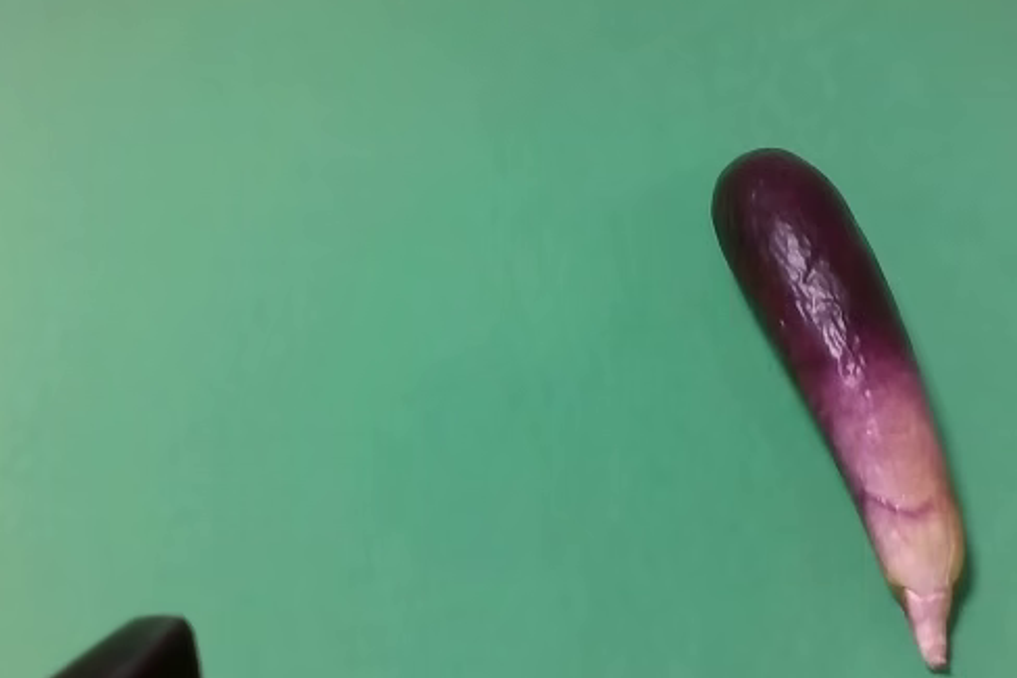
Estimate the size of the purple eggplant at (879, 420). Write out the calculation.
Real size: about 12.4 cm
Edges: (748, 155), (958, 578)
Apparent size = sqrt((958 - 748)^2 + (578 - 155)^2) = 472 px
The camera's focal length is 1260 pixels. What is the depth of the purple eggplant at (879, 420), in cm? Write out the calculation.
Distance from the camera = focal length * real size / apparent size = 1260 * 12.4 / 472 = 33.1 cm
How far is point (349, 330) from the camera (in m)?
0.374
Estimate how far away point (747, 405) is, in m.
0.356
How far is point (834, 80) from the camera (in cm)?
42.8
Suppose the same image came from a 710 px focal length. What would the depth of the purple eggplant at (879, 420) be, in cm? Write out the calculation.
Distance from the camera = focal length * real size / apparent size = 710 * 12.4 / 472 = 18.7 cm
